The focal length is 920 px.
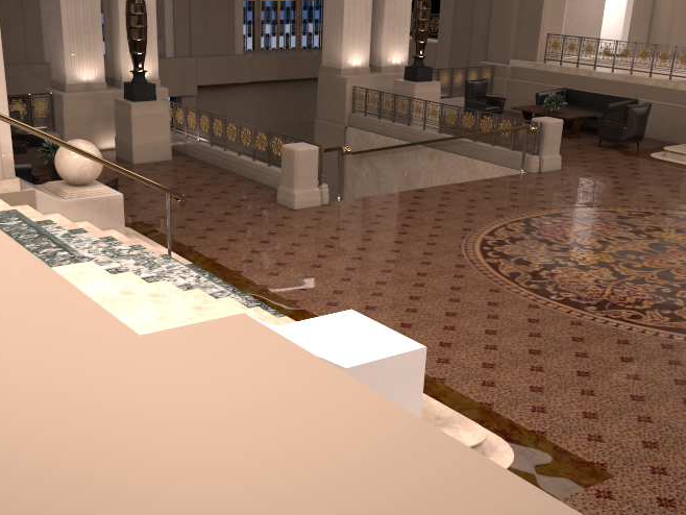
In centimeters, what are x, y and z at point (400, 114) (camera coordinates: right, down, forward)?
(113, -280, 1865)

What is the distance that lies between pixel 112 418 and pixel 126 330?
1198mm

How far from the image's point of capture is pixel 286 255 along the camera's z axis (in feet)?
34.8

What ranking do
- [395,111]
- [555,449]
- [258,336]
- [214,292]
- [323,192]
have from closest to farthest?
[258,336], [555,449], [214,292], [323,192], [395,111]

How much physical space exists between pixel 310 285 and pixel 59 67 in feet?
27.4

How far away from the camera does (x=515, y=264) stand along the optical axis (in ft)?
34.9

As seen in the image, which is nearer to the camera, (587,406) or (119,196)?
(587,406)

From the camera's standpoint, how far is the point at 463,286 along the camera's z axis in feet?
32.2

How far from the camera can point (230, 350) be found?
18.1ft

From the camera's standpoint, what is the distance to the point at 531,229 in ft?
39.6

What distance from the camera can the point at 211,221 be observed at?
1189cm

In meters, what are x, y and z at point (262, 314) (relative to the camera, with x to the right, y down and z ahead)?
(-0.70, 0.49, 7.96)

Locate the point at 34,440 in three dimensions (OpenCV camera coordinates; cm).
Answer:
(-151, 89, 435)

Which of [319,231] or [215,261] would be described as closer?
[215,261]

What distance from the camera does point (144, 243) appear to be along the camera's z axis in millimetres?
9840

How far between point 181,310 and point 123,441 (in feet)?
7.20

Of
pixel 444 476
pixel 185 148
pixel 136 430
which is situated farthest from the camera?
pixel 185 148

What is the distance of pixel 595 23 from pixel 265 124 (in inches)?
376

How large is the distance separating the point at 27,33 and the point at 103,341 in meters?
18.1

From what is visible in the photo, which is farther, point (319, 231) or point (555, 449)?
point (319, 231)

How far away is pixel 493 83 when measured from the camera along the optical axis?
71.7 feet

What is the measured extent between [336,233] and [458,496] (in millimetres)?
7679

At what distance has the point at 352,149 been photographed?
19.0 m
